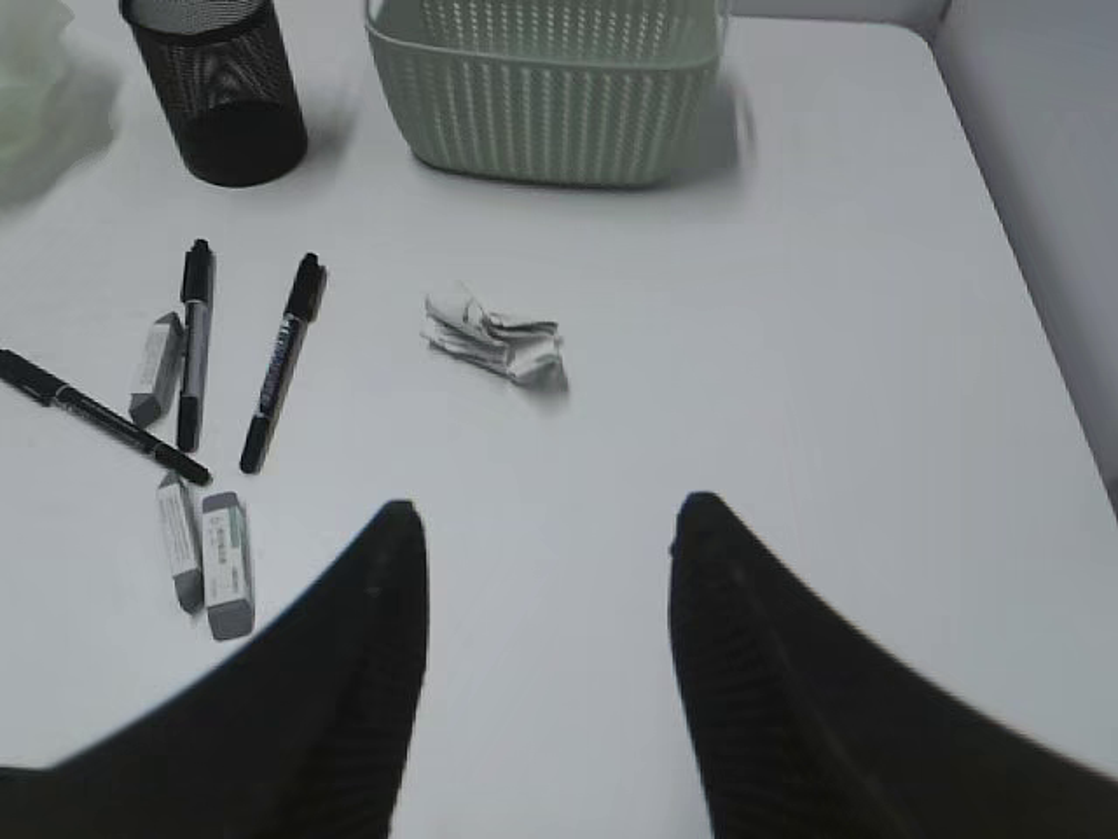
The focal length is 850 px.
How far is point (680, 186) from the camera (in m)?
0.510
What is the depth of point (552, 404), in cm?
41.1
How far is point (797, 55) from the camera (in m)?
0.592
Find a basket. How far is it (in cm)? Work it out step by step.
Location: (549, 91)
Edge pixels: (385, 93), (706, 93)
Apparent span = 706 - 385 = 321 px
True span ≈ 17.6 cm
Depth = focal length · true span / apparent span = 850 · 17.6 / 321 = 46.6 cm
